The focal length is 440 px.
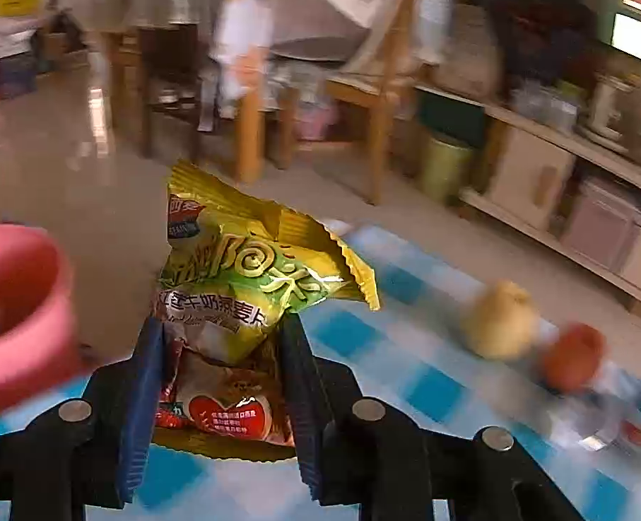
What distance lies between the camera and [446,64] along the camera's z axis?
1471 millimetres

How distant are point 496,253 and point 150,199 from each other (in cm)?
122.9

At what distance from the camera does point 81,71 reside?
2.83m

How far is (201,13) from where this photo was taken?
113.6 centimetres

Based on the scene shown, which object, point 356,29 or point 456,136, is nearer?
point 356,29

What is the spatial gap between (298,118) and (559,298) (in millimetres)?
1185

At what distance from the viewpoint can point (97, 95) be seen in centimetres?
231.7

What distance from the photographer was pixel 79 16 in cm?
281.5

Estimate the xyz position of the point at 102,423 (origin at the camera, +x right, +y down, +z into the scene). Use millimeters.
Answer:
(-39, 32, 71)

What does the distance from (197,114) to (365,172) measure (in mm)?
727

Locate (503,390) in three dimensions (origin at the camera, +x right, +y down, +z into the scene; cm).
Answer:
(19.0, 13.1, 39.9)

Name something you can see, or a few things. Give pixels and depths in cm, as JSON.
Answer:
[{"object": "yellow-green snack bag", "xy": [250, 281], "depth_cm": 11.5}, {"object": "green bin", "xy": [444, 165], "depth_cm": 156.9}, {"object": "pale pear", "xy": [501, 320], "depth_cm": 39.6}, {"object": "orange fruit", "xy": [575, 355], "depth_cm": 37.3}]

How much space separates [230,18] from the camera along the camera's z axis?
1.17 m

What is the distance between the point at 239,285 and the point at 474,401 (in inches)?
13.75

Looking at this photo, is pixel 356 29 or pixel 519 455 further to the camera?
pixel 356 29

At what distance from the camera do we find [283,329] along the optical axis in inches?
4.51

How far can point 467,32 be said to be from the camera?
1383mm

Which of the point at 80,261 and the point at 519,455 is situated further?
the point at 80,261
